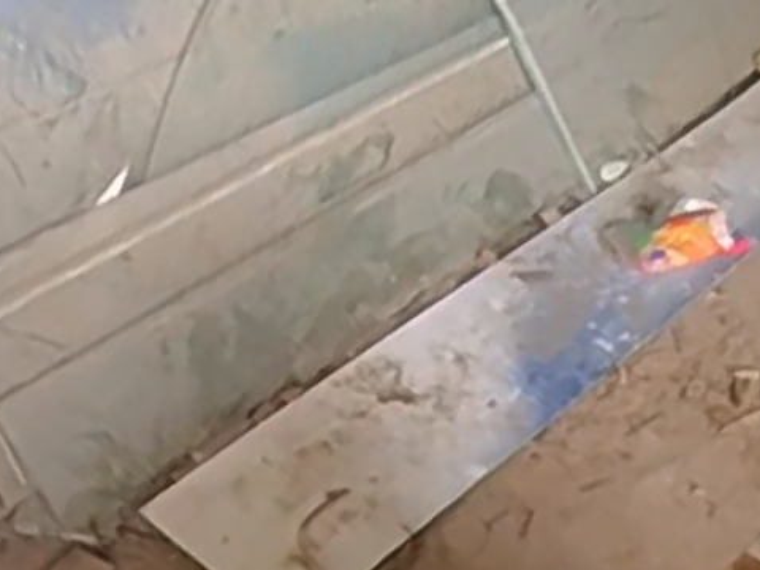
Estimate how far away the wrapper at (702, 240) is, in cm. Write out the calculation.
Opposite edges: (638, 265), (750, 241)
True size ≈ 14.4 cm
Size in pixels = √((750 − 638)² + (265 − 241)²) = 115 px
Focal length ≈ 1210 px
Depth = focal length × true size / size in pixels = 1210 × 14.4 / 115 = 151.5 cm
